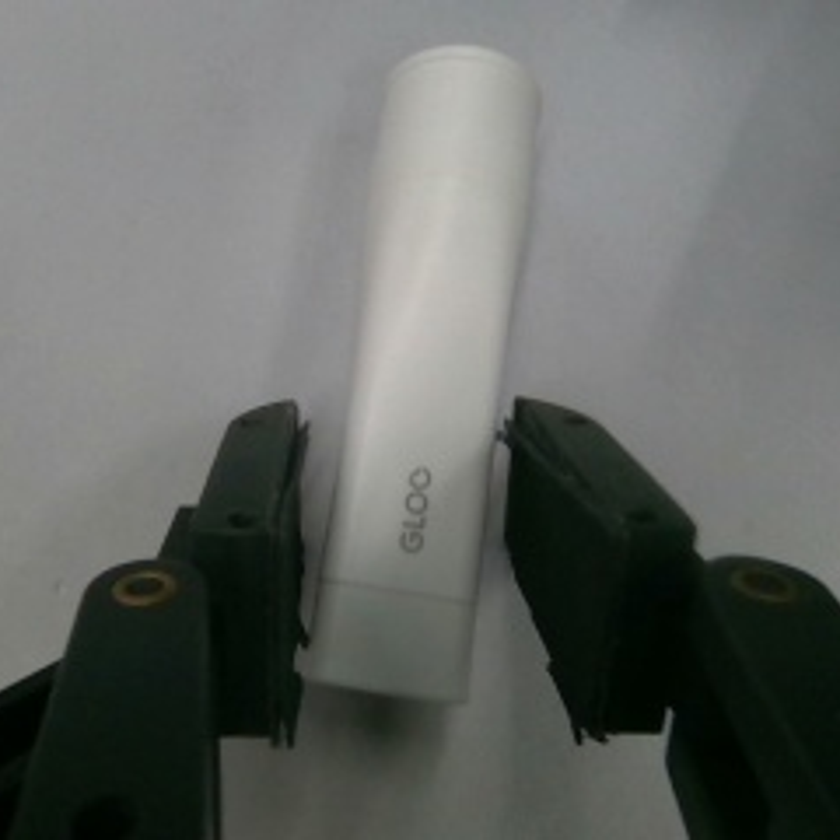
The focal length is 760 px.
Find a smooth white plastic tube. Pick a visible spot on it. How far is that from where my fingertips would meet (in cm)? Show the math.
Where the fingertips would meet: at (391, 470), depth ≈ 11.4 cm
Smooth white plastic tube: at (453, 176), depth ≈ 10.5 cm
Forward = object depth − fingertip depth = 10.5 − 11.4 = -0.9 cm
Right of the fingertips ≈ 0.8 cm
Down from the fingertips ≈ -4.1 cm
Straight-line distance = √(forward² + right² + down²) = √((-0.9)² + 0.8² + (-4.1)²) = 4.3 cm
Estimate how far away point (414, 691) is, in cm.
8.8
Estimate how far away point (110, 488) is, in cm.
11.3
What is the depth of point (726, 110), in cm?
13.4
